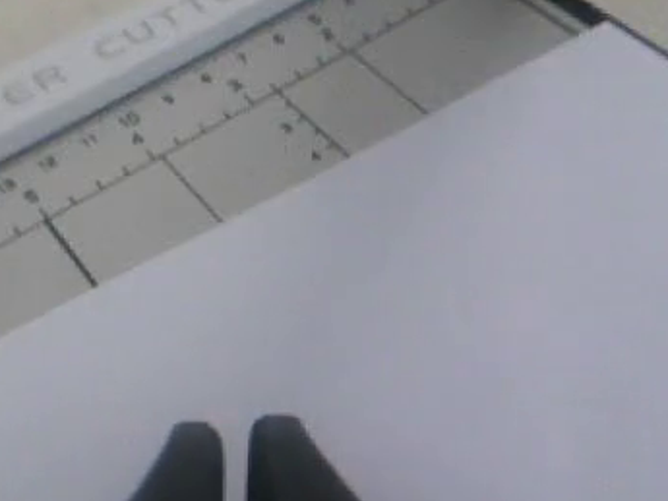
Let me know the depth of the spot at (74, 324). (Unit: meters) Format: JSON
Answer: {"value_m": 0.17}
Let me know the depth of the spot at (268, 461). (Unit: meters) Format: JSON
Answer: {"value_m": 0.10}
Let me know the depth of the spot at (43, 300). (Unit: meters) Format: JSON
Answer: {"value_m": 0.17}
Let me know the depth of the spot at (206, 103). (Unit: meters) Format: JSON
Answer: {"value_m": 0.20}
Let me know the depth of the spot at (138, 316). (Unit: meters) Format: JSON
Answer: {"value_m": 0.17}
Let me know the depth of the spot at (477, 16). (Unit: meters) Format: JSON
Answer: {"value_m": 0.22}
